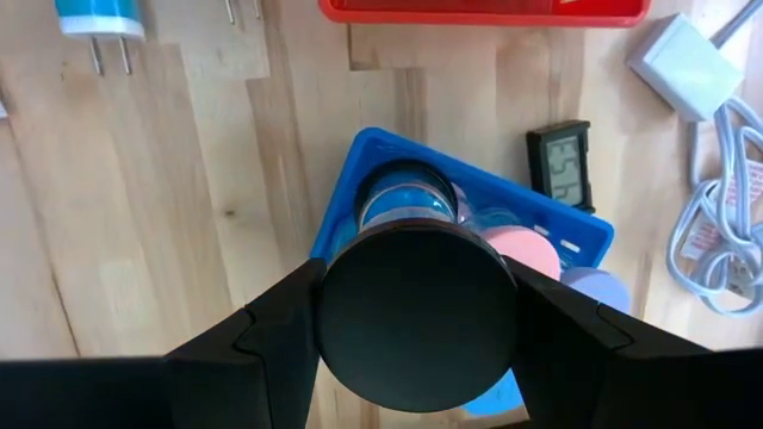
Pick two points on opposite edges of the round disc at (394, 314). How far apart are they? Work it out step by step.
Actual size ≈ 4.3 cm
Edge pixels: (317, 309), (516, 322)
Size in the image = √((516 − 317)² + (322 − 309)²) = 199 px
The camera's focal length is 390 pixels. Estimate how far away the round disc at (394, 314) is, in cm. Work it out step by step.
Depth = focal length × actual size / size in the image = 390 × 4.3 / 199 = 8.4 cm
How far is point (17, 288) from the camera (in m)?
0.222
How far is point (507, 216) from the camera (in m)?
0.198
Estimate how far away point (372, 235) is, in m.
0.081
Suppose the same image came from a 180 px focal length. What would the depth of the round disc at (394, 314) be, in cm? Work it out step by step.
Depth = focal length × actual size / size in the image = 180 × 4.3 / 199 = 3.9 cm
